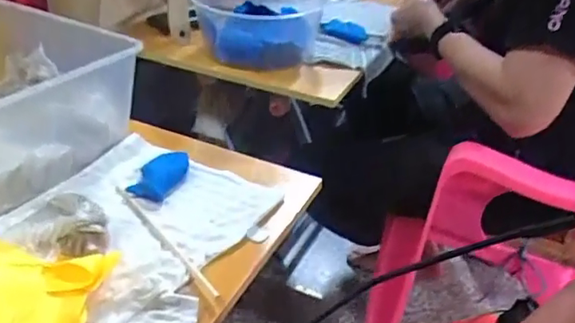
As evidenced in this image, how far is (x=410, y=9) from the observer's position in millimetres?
916

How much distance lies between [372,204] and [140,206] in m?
0.606

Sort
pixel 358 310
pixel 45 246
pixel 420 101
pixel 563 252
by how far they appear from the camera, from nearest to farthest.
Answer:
pixel 45 246 < pixel 563 252 < pixel 420 101 < pixel 358 310

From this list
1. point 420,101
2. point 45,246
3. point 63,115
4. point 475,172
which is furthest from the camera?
point 420,101

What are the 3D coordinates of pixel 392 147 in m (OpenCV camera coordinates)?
(0.202, -0.028, 1.058)

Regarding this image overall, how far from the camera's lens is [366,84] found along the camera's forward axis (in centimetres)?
94.8

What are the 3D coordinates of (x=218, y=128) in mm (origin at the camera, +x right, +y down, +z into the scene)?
(-137, -67, 1102)

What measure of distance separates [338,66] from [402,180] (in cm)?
32.2

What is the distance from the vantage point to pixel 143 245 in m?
0.583

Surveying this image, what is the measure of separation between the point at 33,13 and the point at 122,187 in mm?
296

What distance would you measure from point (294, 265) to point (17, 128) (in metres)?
0.746

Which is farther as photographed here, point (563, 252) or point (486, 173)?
point (563, 252)

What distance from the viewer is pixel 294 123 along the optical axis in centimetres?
109.8

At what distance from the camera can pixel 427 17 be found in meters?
0.927

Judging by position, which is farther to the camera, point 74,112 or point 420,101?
point 420,101

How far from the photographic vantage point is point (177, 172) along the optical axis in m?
0.692

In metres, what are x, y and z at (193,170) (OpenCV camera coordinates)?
(-0.119, 0.011, 0.705)

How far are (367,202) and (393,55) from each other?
322 millimetres

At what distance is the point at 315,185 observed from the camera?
70.9 cm

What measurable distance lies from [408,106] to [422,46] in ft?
0.389

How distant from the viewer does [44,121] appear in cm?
67.6

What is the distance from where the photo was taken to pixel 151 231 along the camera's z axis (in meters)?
0.608
